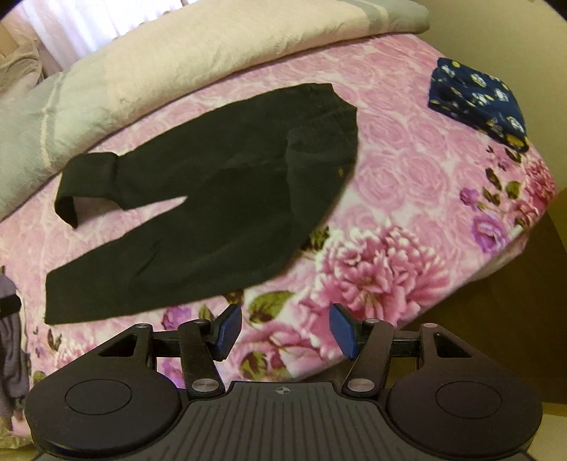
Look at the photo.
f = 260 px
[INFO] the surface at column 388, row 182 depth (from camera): 50.2 cm.
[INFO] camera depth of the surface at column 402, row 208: 48.1 cm.
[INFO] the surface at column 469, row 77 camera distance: 52.5 cm.
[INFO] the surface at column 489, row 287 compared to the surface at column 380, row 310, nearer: The surface at column 380, row 310.
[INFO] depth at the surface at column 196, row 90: 65.9 cm.
